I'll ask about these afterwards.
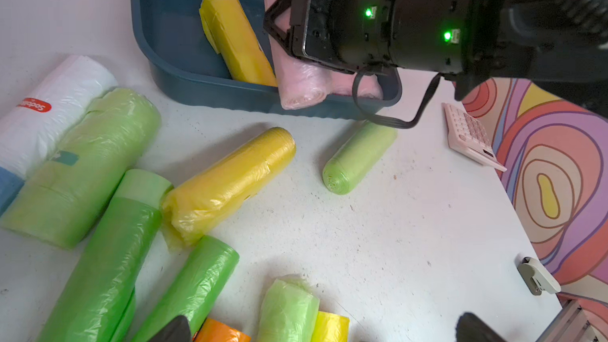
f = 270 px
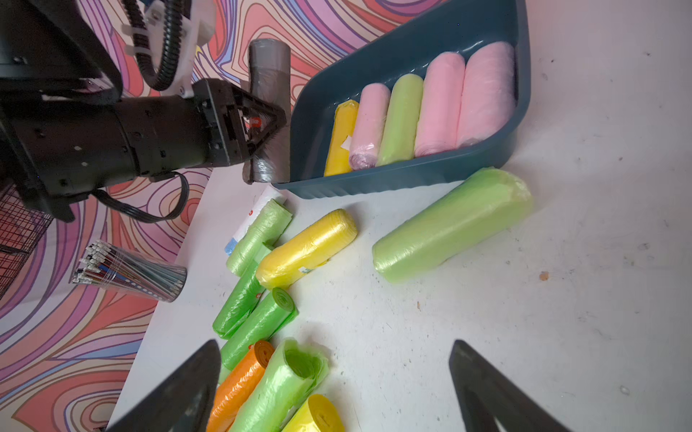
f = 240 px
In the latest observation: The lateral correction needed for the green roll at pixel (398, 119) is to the right.
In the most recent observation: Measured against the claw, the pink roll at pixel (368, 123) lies right.
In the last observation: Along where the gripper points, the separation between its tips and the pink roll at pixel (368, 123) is 31.0 cm.
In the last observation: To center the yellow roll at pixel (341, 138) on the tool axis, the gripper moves 0.8 cm to the right and 1.8 cm up.
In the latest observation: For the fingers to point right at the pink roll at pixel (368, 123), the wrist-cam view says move up.
